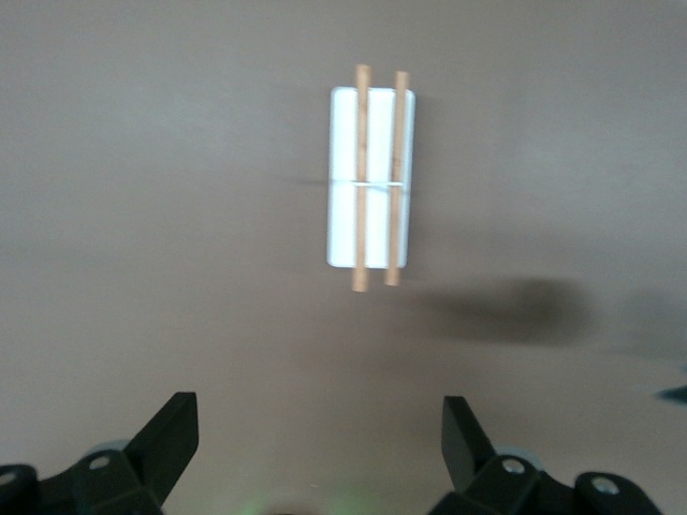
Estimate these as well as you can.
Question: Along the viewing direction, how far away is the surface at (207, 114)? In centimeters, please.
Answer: roughly 54.2 cm

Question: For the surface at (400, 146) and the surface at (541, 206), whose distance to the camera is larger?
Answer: the surface at (541, 206)

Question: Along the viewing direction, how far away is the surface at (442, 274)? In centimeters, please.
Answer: roughly 58.2 cm

